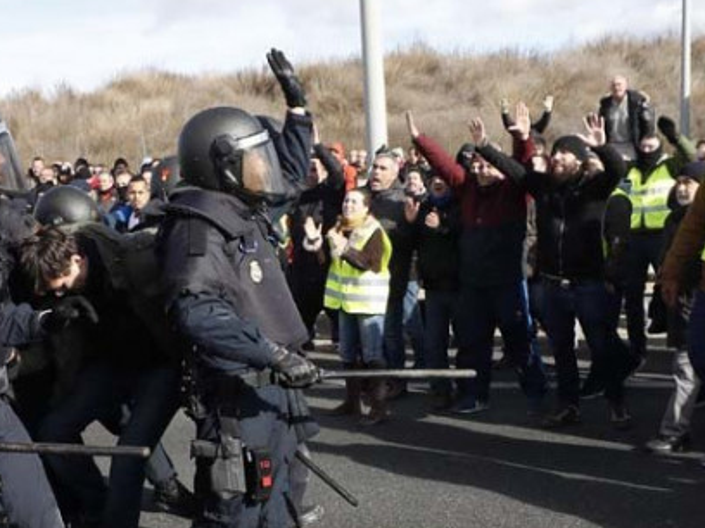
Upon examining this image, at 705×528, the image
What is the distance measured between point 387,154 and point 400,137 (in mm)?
11521

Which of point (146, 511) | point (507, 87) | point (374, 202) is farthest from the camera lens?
point (507, 87)

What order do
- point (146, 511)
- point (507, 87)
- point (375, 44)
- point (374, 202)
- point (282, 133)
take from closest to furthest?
point (282, 133) → point (146, 511) → point (374, 202) → point (375, 44) → point (507, 87)

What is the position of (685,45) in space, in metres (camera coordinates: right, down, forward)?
(4.75, -3.13, 14.16)

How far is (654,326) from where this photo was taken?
261 inches

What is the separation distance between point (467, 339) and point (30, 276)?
9.85 feet

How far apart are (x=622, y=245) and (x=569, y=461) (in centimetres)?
165

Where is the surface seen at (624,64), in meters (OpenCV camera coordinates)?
(5.94, -4.37, 21.81)

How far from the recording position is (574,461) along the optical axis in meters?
5.42

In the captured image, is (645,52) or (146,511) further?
(645,52)

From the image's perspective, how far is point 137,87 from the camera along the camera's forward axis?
1035 inches

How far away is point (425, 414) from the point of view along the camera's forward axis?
670 cm

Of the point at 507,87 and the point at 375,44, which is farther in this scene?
the point at 507,87

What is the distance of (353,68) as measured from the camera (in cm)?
2353

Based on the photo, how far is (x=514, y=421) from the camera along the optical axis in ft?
20.8

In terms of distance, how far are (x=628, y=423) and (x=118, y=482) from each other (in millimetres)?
3125

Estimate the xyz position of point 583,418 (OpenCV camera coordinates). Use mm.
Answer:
(1428, 959, 6296)

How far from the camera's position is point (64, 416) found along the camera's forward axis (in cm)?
436

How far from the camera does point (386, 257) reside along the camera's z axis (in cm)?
686

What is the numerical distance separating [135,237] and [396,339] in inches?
122

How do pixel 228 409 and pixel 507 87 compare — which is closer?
pixel 228 409

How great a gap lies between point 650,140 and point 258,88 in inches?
733

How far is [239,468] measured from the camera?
340 centimetres
